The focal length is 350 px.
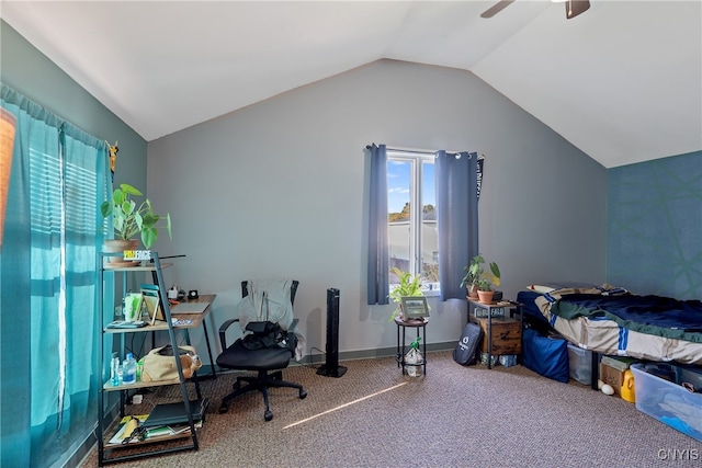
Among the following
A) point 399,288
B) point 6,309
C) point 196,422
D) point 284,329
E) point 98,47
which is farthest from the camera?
point 399,288

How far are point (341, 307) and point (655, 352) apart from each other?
8.67 ft

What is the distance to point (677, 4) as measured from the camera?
8.02 ft

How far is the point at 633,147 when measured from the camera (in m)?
4.13

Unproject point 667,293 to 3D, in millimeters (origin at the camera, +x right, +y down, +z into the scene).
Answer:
(3699, 692, 4047)

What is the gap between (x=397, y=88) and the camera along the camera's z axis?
383 centimetres

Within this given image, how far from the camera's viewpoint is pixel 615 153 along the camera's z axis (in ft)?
14.3

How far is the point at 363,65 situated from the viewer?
3695 millimetres

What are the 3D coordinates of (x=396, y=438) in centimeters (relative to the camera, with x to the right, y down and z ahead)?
(31, 138, 232)

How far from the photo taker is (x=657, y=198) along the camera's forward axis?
13.6 ft

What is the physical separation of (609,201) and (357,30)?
412 centimetres

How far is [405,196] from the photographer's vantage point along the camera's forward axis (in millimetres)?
3957

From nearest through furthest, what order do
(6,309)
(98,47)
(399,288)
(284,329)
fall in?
(6,309) → (98,47) → (284,329) → (399,288)

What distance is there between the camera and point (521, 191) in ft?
14.0

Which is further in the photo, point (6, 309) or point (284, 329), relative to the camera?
point (284, 329)

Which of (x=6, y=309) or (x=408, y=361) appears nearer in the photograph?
(x=6, y=309)

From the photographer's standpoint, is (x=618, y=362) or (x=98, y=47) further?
(x=618, y=362)

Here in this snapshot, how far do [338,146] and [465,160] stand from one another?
4.80 feet

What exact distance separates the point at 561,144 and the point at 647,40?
1766 millimetres

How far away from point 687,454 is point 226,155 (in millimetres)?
4130

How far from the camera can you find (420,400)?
285cm

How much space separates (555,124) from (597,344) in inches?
106

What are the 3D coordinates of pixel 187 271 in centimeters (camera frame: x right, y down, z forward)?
(-154, 35, 326)
